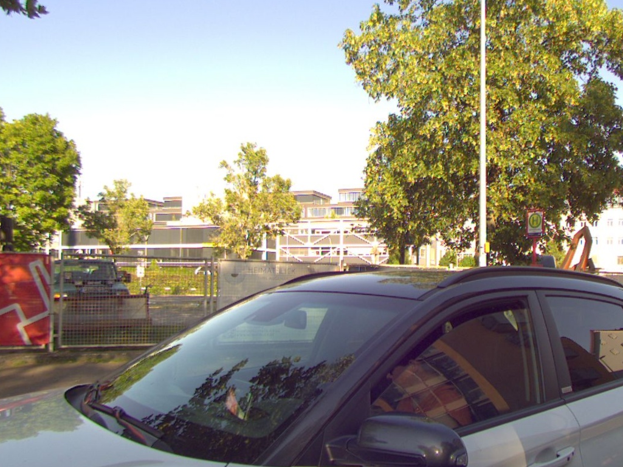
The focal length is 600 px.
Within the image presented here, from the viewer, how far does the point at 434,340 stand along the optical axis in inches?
145

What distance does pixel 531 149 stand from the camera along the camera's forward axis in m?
18.3

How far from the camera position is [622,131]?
1512cm

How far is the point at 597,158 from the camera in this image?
1662 cm

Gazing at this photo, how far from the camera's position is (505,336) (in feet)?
11.4

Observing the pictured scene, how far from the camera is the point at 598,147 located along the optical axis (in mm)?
16027

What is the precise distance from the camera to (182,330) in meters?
2.75

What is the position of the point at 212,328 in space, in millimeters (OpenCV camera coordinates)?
(-415, 392, 2558)

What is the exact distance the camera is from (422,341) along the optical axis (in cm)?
364

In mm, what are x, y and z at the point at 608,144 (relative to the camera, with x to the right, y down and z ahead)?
(7457, -2121, 14918)

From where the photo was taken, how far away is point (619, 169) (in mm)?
16208
